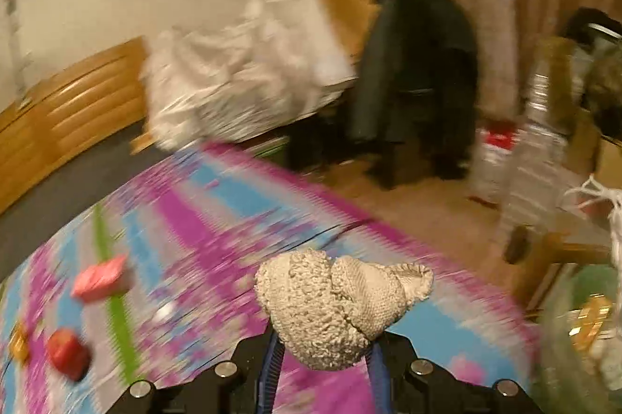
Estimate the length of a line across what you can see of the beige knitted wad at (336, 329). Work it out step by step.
Real size ≈ 3.9 cm
Opposite edges: (331, 370), (347, 256)
Size in pixels = √((347 - 331)² + (370 - 256)²) = 115 px
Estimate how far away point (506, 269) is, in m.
1.008
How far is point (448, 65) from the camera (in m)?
0.885
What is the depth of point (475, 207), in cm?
130.2
